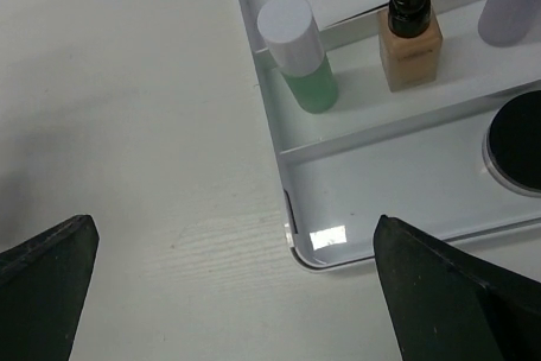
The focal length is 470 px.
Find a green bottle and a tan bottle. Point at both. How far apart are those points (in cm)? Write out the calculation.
Green bottle: pixel (287, 25), depth: about 24.5 cm
Tan bottle: pixel (408, 25), depth: about 26.1 cm
Difference in the image plane: about 7.0 cm
Depth difference = 26.1 - 24.5 = 1.6 cm
Straight-line distance = sqrt(difference in the image plane^2 + depth difference^2) = sqrt(7.0^2 + 1.6^2) = 7.2 cm
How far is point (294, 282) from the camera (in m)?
0.331
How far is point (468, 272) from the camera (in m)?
0.092
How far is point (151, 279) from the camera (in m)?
0.365
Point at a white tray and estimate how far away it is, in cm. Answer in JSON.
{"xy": [398, 154], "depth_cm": 32.5}
